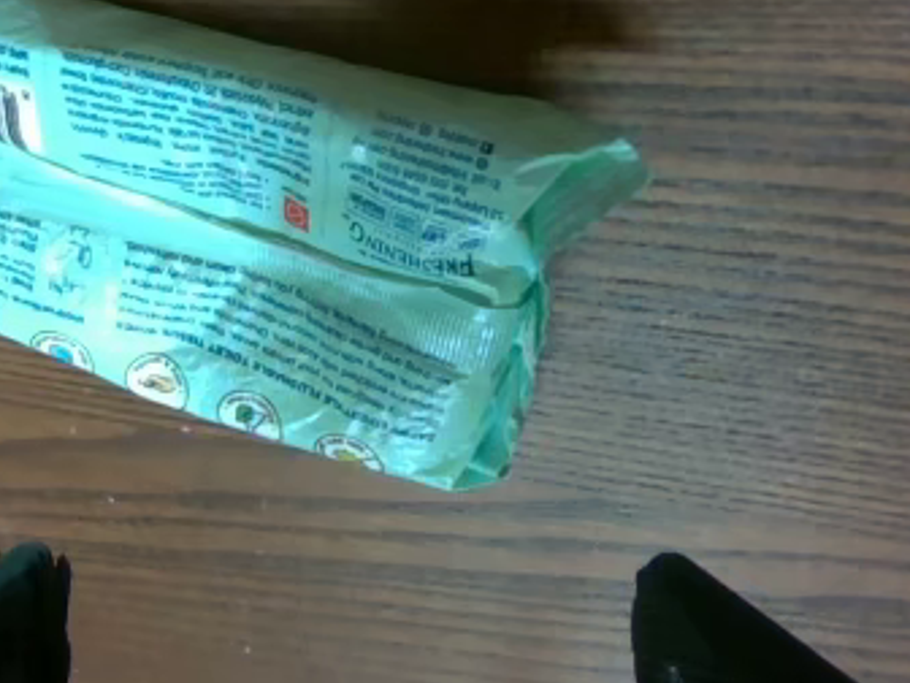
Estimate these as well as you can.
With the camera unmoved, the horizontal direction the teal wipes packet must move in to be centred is right.
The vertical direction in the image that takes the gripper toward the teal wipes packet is up.
